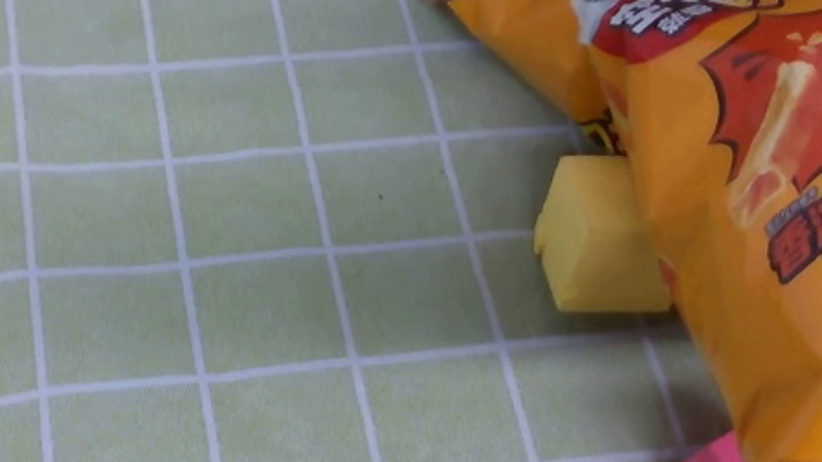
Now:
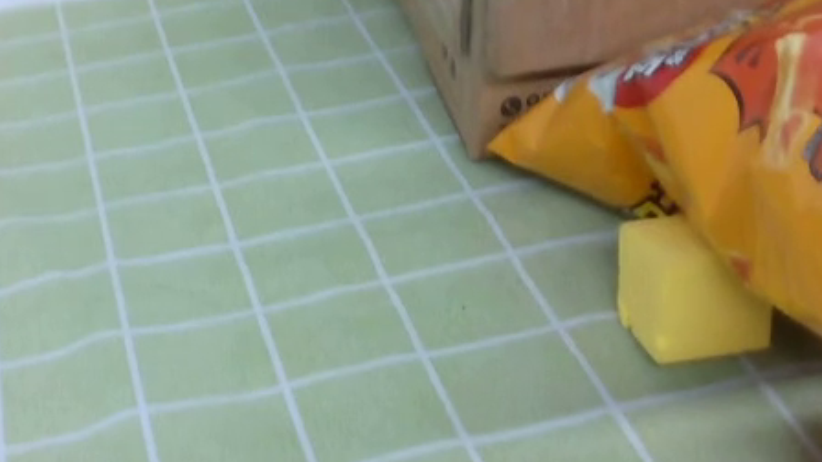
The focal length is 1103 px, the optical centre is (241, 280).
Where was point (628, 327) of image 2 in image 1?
[538, 254]
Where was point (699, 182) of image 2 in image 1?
[656, 174]
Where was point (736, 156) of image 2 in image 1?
[700, 165]
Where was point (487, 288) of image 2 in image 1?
[409, 178]
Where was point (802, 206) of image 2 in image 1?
[746, 280]
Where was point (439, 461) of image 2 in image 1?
[324, 379]
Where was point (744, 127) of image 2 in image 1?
[717, 139]
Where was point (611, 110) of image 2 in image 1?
[587, 45]
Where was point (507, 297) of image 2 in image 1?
[427, 193]
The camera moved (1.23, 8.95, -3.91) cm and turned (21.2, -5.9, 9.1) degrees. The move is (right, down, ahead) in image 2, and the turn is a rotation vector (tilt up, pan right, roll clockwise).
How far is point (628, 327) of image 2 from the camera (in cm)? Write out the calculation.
Same point in image 1: (538, 254)
Lens distortion: small
Without the rotation = (538, 254) rotated by (-21.2, 5.9, -9.1) degrees = (711, 621)
Shift in y = 621 - 327 = 294 px
Pixels from centre = 621 - 280 = 341 px
Depth = (focal length * move down - pixels from centre * move ahead) / shift = (1103 * 8.95 - 341 * (-3.91)) / 294 = (9871.85 - (-1333.31)) / 294 = 11205.16 / 294 = 38.1 cm
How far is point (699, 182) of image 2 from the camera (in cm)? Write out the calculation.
Same point in image 1: (656, 174)
Lens distortion: small
Without the rotation = (656, 174) rotated by (-21.2, 5.9, -9.1) degrees = (813, 513)
Shift in y = 513 - 182 = 331 px
Pixels from centre = 513 - 280 = 233 px
Depth = (focal length * move down - pixels from centre * move ahead) / shift = (1103 * 8.95 - 233 * (-3.91)) / 331 = (9871.85 - (-911.03)) / 331 = 10782.88 / 331 = 32.6 cm
